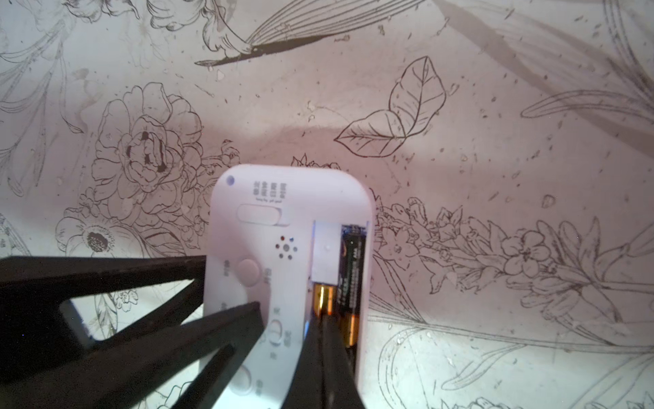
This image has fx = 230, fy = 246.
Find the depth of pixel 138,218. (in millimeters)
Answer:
179 millimeters
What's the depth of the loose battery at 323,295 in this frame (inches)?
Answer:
3.8 inches
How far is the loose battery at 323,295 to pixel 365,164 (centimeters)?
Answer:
7.4 centimeters
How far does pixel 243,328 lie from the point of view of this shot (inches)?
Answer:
3.5 inches
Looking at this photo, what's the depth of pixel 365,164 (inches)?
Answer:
5.4 inches
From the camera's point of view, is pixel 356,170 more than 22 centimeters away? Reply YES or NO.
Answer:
NO
